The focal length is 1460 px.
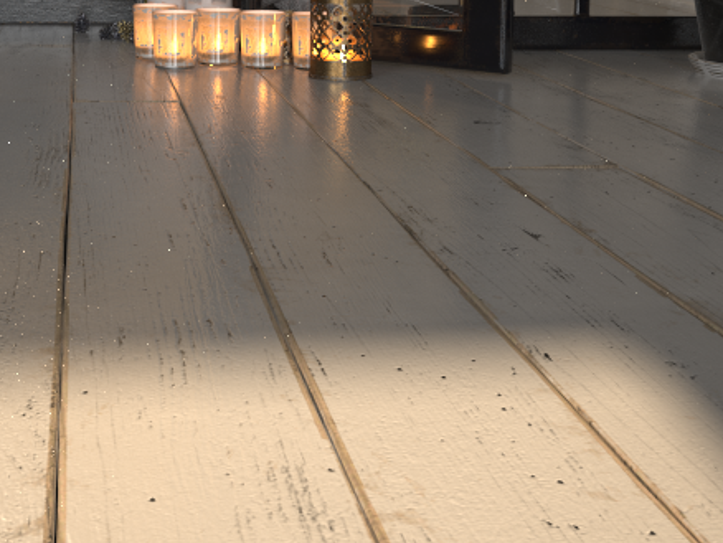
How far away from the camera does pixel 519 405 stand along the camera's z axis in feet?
3.06

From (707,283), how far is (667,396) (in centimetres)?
28

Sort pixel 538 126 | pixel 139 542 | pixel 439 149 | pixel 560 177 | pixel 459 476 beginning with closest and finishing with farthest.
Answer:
pixel 139 542
pixel 459 476
pixel 560 177
pixel 439 149
pixel 538 126

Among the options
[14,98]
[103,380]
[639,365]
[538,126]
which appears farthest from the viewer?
[14,98]

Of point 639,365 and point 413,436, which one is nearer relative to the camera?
point 413,436

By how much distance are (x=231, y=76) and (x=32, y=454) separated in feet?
5.32

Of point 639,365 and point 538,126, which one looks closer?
point 639,365

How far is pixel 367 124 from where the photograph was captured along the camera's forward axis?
77.1 inches

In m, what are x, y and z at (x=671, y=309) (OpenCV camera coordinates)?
(0.24, 0.03, 1.15)

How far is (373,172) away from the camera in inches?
64.4

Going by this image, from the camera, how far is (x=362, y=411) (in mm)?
916

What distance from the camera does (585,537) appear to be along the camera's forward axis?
0.76 m

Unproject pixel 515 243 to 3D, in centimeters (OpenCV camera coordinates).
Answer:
(14, -3, 134)

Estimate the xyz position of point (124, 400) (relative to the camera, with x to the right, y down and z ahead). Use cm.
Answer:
(-15, 8, 92)

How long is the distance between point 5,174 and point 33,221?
23cm

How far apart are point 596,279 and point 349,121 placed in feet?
2.66

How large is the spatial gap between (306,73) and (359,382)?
5.07 ft

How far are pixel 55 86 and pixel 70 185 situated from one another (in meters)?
0.75

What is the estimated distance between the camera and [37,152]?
170 centimetres

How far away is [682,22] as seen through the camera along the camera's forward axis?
2.91 metres

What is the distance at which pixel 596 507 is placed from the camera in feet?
2.60

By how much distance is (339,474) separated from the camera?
2.71 ft

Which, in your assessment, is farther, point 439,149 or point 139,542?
point 439,149
